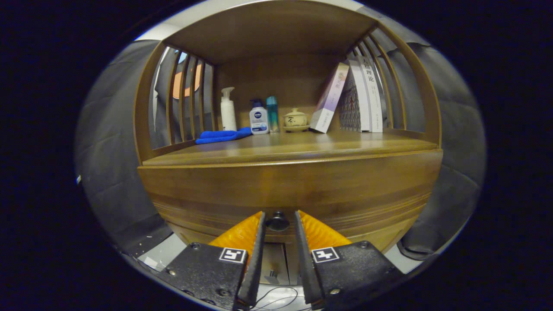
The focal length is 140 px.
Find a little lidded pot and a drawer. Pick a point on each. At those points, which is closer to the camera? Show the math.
Little lidded pot: pixel (295, 119), depth ≈ 38.7 cm
Drawer: pixel (289, 194), depth ≈ 13.3 cm
Comparison: 13.3 < 38.7
Answer: drawer
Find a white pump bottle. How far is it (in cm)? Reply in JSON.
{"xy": [228, 110], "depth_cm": 39.6}
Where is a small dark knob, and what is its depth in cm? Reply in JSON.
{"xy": [277, 221], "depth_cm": 12.8}
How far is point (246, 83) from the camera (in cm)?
43.3
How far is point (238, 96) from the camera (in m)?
0.451
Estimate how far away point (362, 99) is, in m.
0.272
